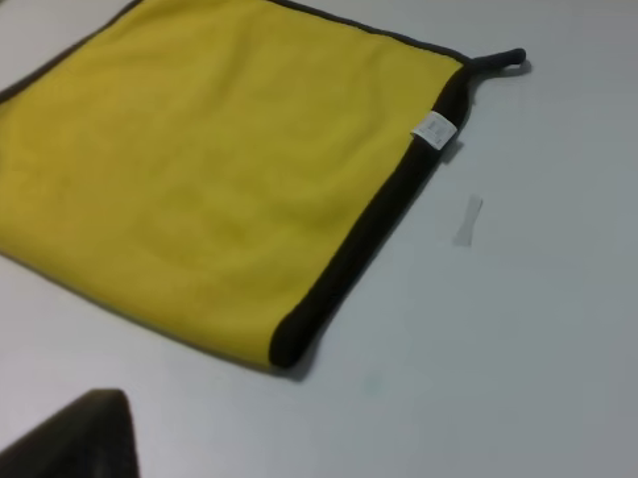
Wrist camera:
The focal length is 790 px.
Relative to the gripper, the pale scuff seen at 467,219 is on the right.
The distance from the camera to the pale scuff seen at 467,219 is 48 cm.
